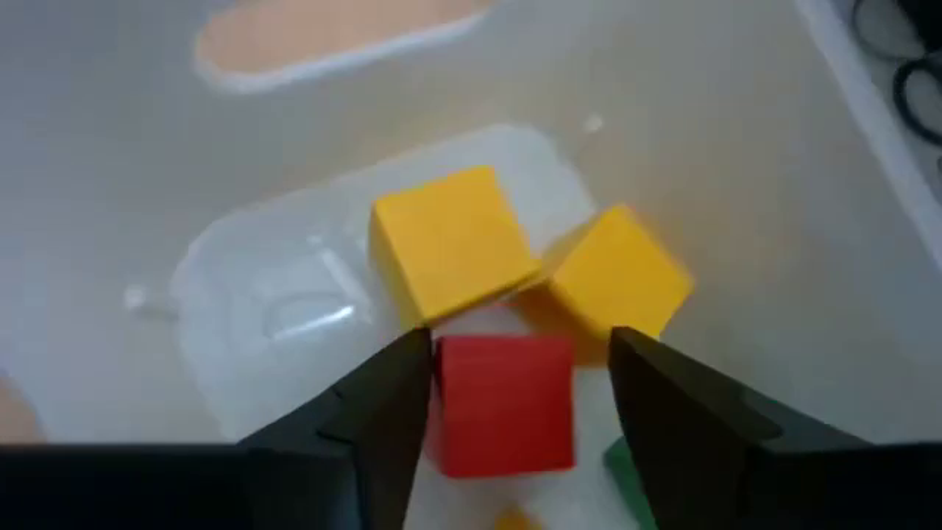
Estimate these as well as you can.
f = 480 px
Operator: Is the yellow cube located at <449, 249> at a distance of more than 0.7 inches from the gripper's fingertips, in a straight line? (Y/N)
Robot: Y
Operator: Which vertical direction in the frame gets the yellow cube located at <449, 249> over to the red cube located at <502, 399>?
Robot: down
